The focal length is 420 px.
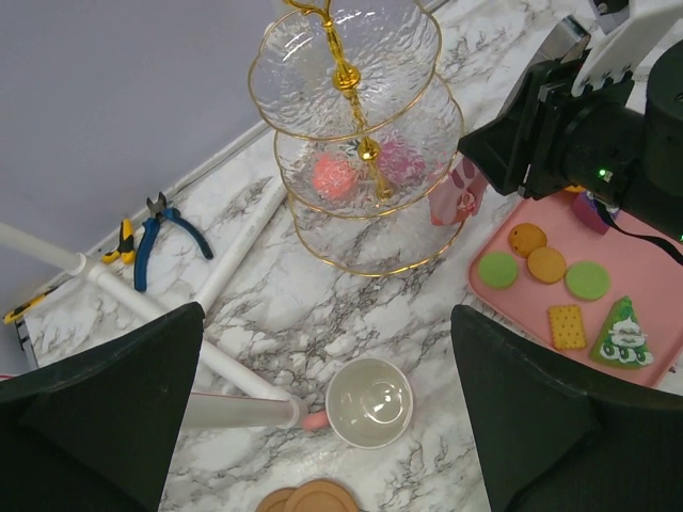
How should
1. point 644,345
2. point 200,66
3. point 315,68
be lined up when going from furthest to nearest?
point 200,66 > point 644,345 > point 315,68

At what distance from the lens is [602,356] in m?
0.413

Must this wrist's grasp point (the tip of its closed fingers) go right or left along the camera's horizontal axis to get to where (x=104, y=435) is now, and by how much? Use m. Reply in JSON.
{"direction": "left", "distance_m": 0.045}

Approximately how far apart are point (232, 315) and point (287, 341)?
3.49 inches

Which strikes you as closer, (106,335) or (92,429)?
(92,429)

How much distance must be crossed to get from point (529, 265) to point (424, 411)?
0.674 ft

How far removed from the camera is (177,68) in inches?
20.72

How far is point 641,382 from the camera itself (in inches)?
16.68

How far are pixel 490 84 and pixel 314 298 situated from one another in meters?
0.385

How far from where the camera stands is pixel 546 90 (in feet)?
0.868

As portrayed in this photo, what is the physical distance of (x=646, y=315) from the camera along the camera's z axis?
44.3 cm

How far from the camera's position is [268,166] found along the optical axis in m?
0.624

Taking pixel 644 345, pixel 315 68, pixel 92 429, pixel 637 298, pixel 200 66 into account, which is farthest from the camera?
pixel 200 66

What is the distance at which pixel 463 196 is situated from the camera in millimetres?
431

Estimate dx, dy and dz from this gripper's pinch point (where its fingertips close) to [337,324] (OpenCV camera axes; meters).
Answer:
(-0.002, 0.060, 0.372)

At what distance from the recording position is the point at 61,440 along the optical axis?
0.075 m

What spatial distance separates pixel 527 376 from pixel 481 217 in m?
0.462

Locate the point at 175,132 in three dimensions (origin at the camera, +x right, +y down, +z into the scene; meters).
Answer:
(-0.242, -0.183, 0.593)

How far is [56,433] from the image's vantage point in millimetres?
74

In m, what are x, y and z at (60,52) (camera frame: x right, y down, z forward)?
(-0.303, -0.222, 0.440)

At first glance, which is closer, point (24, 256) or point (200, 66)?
point (200, 66)

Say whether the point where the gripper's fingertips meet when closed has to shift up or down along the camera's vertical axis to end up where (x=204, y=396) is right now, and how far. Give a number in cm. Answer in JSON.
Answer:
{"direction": "down", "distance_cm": 7.4}

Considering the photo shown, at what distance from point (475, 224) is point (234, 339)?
0.342m

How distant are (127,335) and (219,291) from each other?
0.465 meters

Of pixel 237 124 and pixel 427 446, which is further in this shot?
pixel 237 124

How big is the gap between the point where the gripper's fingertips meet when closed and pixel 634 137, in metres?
0.234

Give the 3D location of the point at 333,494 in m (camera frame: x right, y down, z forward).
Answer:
(-0.012, 0.250, 0.446)
